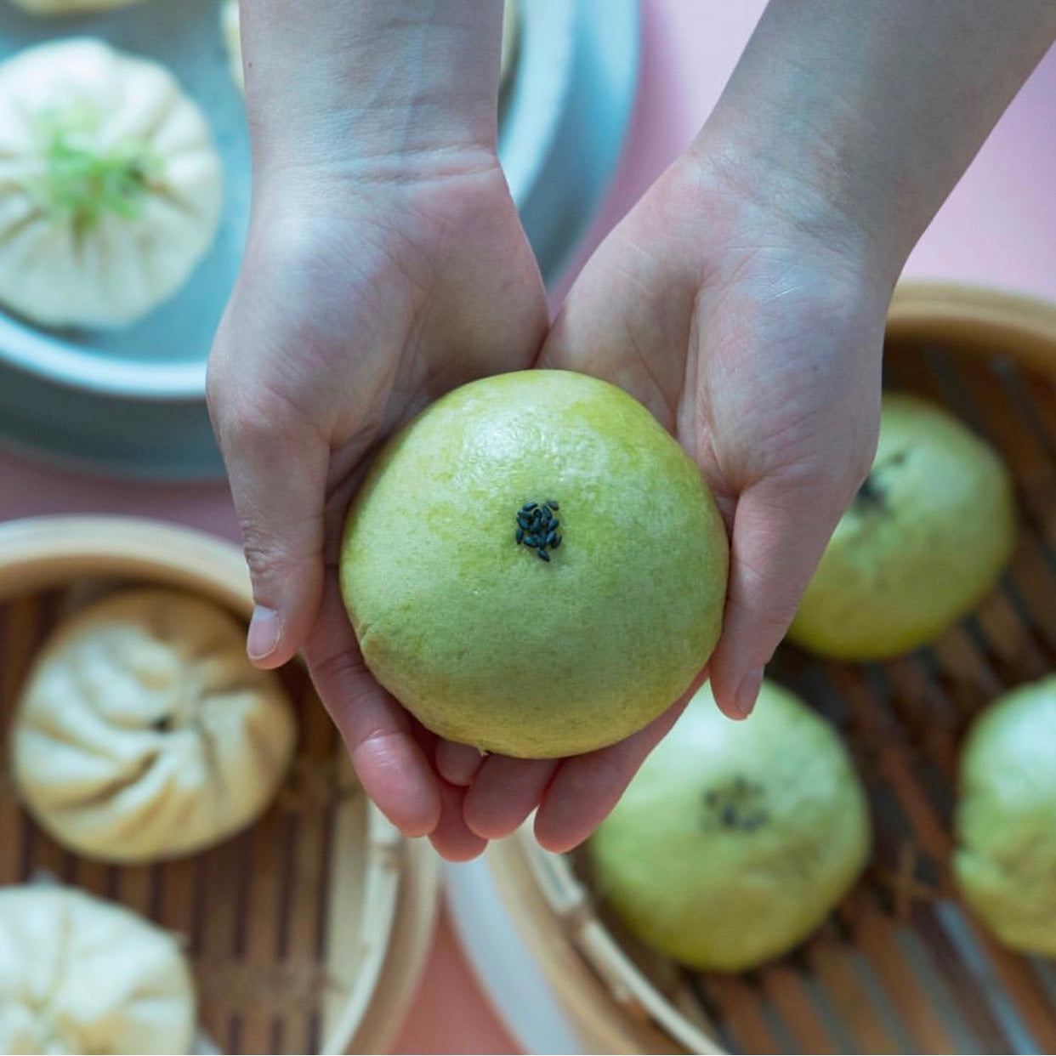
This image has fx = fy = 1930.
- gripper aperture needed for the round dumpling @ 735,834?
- 0.094 m
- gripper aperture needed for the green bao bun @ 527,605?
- 0.097 m
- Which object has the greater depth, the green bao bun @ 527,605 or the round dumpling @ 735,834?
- the round dumpling
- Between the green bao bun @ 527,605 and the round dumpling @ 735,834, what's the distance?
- 0.189 m
